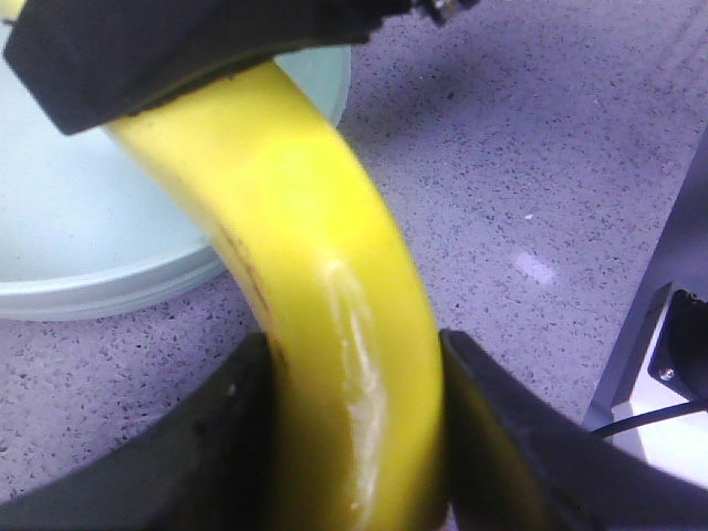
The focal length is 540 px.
The banana at [285, 204] lies roughly 4.7 centimeters from the fingertips.
